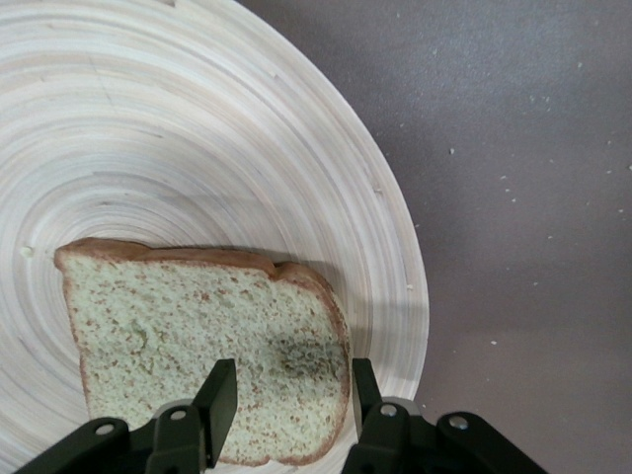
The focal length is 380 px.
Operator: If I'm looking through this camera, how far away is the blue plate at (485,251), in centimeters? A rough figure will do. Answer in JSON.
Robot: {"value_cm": null}
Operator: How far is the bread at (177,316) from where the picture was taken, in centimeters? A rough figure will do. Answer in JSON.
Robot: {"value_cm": 17}
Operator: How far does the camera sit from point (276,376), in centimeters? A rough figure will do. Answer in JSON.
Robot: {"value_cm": 18}
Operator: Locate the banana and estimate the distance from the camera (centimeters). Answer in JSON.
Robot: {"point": null, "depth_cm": null}
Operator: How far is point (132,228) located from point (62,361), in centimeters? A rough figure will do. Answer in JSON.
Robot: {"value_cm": 9}
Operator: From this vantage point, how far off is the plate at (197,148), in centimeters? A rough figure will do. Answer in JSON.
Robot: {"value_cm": 17}
